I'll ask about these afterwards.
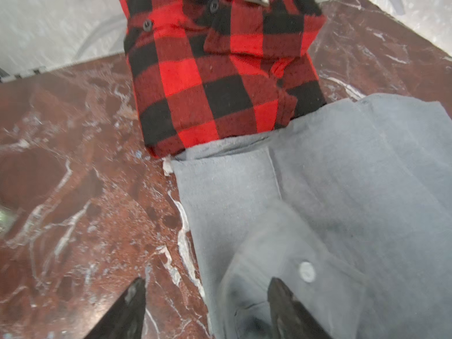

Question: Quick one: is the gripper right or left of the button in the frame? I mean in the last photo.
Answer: Right.

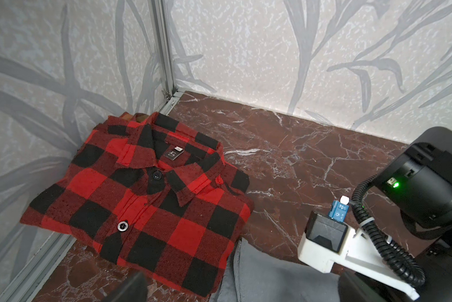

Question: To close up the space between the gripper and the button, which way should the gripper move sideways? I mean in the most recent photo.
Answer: Left.

